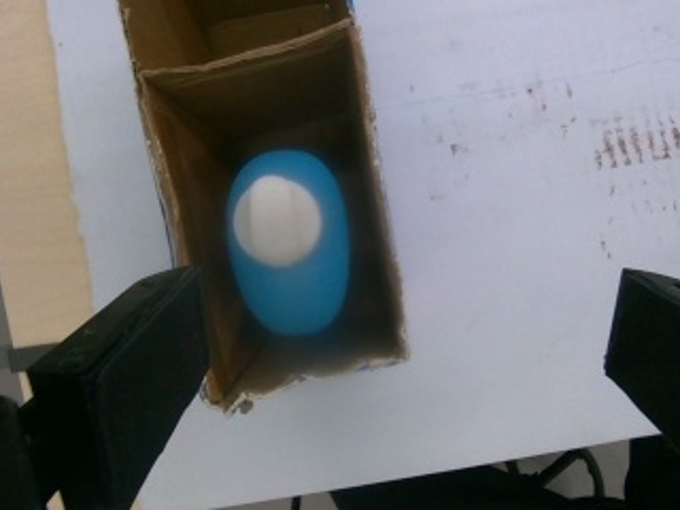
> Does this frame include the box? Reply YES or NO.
YES
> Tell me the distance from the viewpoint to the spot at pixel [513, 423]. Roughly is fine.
Roughly 37cm
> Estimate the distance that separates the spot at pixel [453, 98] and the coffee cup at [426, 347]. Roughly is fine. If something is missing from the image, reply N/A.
N/A
